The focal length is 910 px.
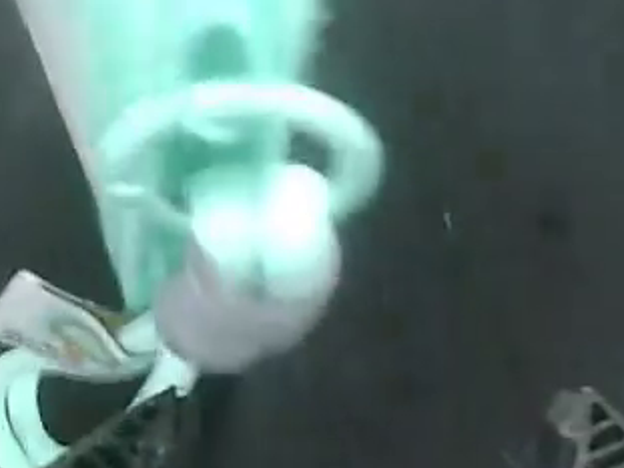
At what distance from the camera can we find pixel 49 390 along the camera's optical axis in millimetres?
228

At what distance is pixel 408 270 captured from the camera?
274 mm

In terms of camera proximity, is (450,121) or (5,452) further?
(450,121)

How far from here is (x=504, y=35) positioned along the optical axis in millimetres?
315

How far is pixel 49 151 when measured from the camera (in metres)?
0.25

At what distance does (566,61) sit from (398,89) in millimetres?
64

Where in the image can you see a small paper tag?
(53,320)

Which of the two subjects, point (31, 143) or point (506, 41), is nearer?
point (31, 143)

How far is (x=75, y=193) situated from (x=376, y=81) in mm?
103

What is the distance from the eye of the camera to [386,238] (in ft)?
0.90

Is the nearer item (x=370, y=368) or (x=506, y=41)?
(x=370, y=368)

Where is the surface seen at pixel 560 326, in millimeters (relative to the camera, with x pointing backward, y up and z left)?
(-282, -28, -76)

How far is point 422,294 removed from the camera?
272 millimetres

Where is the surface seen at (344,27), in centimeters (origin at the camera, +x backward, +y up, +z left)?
(-29.8, 6.6, -1.0)

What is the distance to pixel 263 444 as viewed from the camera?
24.2cm

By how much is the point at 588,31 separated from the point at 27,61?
18.9 cm

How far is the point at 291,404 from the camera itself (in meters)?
0.25

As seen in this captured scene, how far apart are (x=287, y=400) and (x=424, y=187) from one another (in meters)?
0.08
